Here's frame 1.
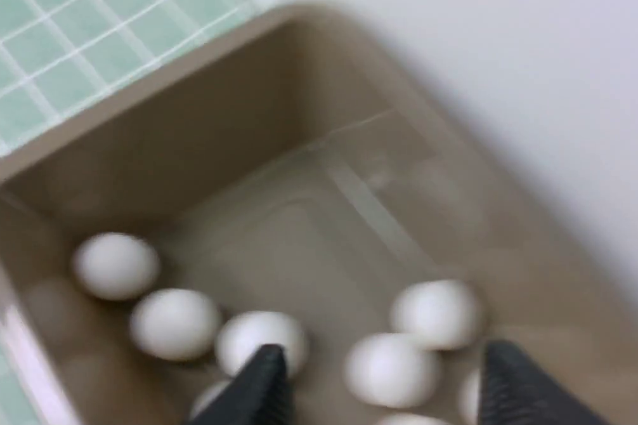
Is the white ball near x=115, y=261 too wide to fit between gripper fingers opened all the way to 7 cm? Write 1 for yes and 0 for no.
0
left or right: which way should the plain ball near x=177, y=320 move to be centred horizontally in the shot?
right
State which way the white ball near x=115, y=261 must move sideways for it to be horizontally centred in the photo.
right
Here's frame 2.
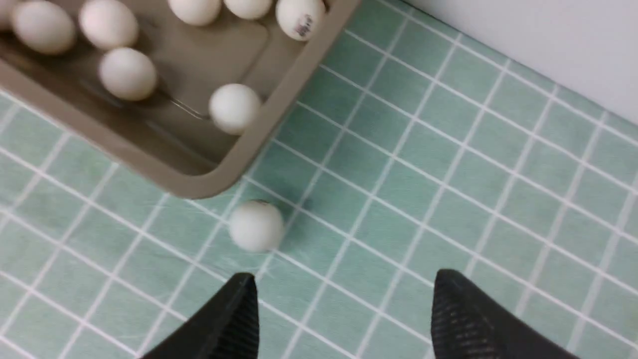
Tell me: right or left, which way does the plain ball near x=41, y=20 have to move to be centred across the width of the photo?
right
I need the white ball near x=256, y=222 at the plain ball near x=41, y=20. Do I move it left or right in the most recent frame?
left
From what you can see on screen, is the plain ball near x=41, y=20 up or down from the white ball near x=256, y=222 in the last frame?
up
